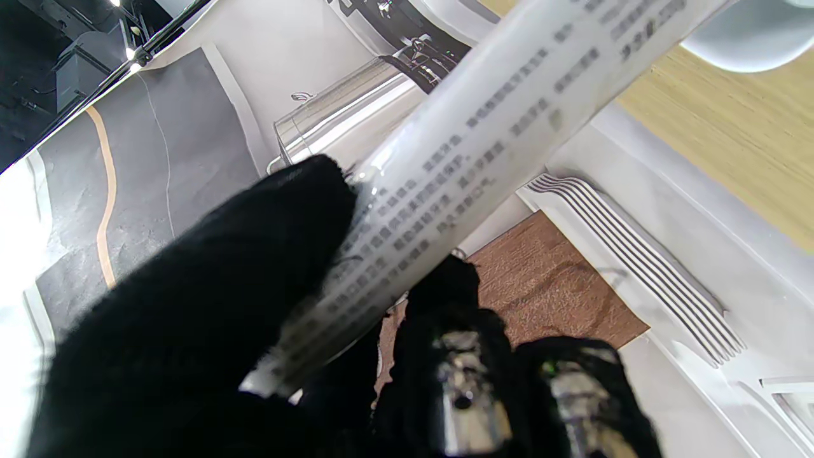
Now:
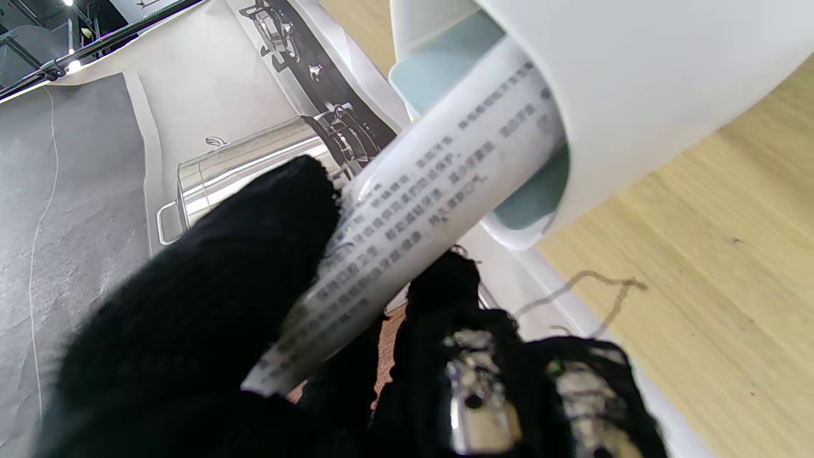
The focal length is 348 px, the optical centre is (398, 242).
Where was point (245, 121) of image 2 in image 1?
[325, 72]
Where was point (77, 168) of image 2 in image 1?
[184, 141]
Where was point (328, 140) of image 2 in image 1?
[413, 75]
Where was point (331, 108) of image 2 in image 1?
[408, 43]
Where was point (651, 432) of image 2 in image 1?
on the gripper
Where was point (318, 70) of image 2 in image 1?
[387, 6]
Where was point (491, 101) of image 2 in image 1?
moved
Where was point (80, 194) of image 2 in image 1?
[193, 164]
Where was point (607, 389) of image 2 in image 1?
on the gripper
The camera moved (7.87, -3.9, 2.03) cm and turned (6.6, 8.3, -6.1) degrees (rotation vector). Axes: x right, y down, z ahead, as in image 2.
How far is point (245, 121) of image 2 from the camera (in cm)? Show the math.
Match in image 1: (325, 72)
Lens distortion: small
With the camera's turn undone = (325, 72) rotated by (-6.6, -8.3, 6.1) degrees = (292, 105)
Disparity in x = 292 - 245 = 47 px
Pixels from centre = 292 - 398 = -106 px
Depth = (focal length × move right - pixels from centre × move ahead) / disparity = (348 × 7.87 - (-106) × 2.03) / 47 = (2738.76 - (-215.18)) / 47 = 2953.94 / 47 = 62.8 cm
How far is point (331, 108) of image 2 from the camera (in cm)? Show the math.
Match in image 1: (408, 43)
Lens distortion: small
With the camera's turn undone = (408, 43) rotated by (-6.6, -8.3, 6.1) degrees = (376, 92)
Disparity in x = 376 - 331 = 45 px
Pixels from centre = 376 - 398 = -22 px
Depth = (focal length × move right - pixels from centre × move ahead) / disparity = (348 × 7.87 - (-22) × 2.03) / 45 = (2738.76 - (-44.66)) / 45 = 2783.42 / 45 = 61.9 cm
